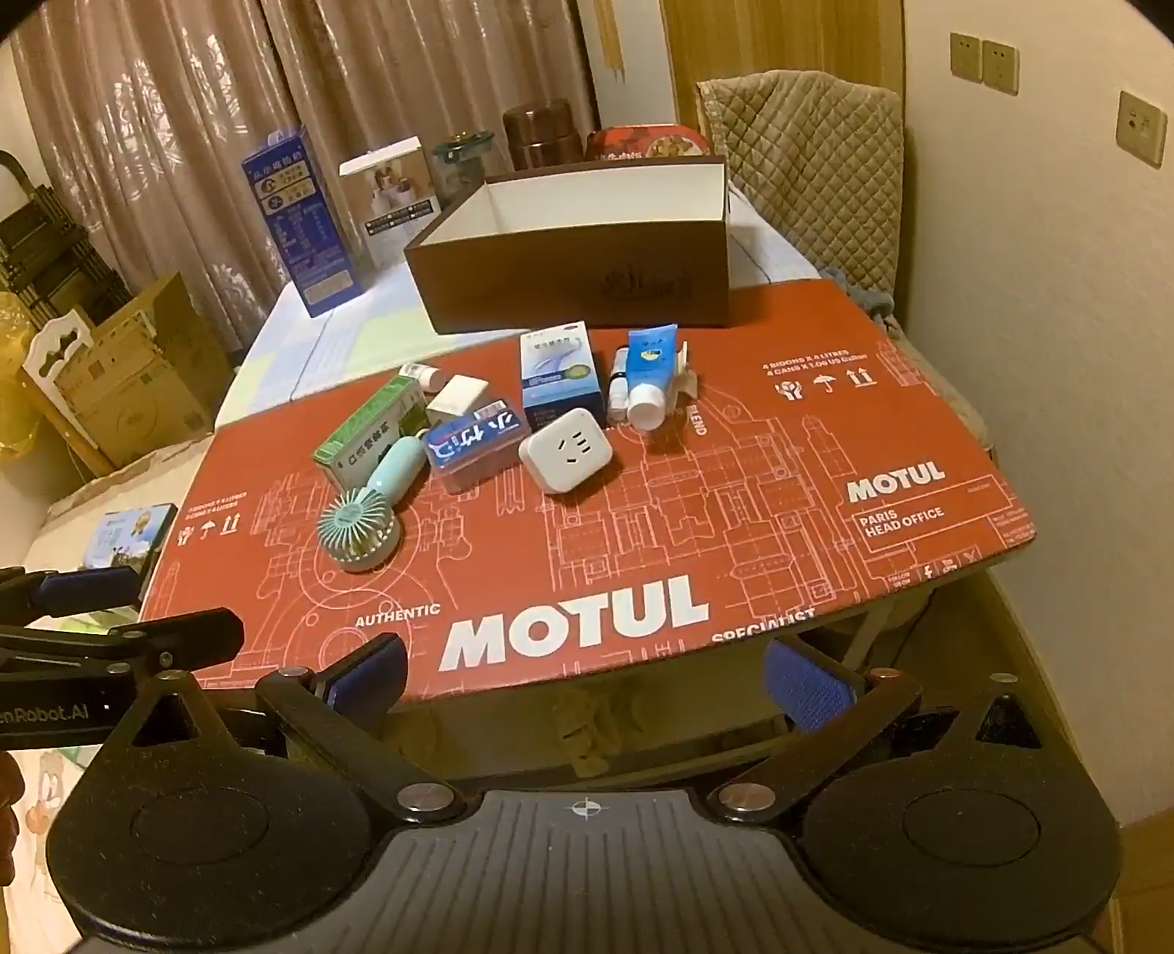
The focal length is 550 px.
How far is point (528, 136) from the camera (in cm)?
68.8
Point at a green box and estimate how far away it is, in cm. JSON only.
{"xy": [393, 412], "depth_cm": 46.1}
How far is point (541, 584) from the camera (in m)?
0.375
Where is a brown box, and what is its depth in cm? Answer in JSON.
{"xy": [596, 243], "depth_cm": 48.6}
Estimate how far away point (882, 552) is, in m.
0.338
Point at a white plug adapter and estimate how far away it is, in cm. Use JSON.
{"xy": [560, 455], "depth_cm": 40.0}
